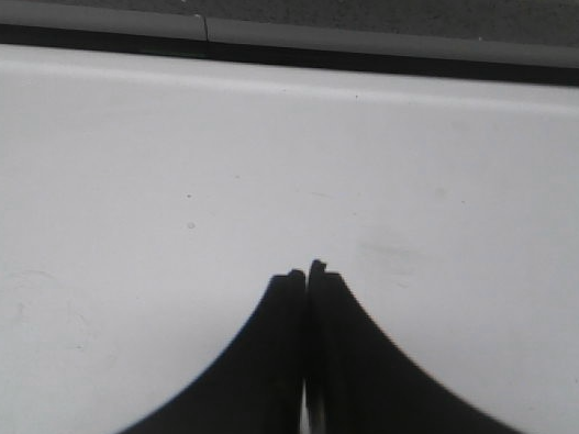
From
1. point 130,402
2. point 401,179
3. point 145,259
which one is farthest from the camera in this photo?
point 401,179

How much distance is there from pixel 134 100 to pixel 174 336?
15.6cm

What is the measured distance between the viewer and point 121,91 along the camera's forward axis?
0.361 metres

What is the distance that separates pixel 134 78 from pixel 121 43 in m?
0.028

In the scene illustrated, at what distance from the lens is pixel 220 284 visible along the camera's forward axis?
331 millimetres

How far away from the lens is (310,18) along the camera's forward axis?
1.012ft

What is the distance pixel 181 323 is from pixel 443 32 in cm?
23.1

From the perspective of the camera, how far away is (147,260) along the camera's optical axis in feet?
1.090

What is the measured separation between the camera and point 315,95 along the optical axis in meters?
0.369

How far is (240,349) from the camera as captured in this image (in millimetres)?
89

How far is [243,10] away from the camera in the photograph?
0.305 meters

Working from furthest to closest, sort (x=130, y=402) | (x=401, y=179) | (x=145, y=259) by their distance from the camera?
(x=401, y=179) → (x=145, y=259) → (x=130, y=402)

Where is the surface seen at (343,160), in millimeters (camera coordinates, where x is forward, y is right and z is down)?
(357, 36, -37)

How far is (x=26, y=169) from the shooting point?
0.343m

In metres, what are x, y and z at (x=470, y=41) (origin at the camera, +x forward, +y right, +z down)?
(0.325, 0.112, -0.108)

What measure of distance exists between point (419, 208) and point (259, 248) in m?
0.107

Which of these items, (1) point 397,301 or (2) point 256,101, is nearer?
(1) point 397,301

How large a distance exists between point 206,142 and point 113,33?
0.100m

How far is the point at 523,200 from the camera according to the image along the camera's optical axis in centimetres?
35.7

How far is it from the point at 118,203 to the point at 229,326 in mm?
103

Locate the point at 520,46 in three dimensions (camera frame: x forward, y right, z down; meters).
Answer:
(0.329, 0.144, -0.106)

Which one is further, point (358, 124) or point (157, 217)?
point (358, 124)

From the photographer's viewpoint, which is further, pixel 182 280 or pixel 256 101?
pixel 256 101
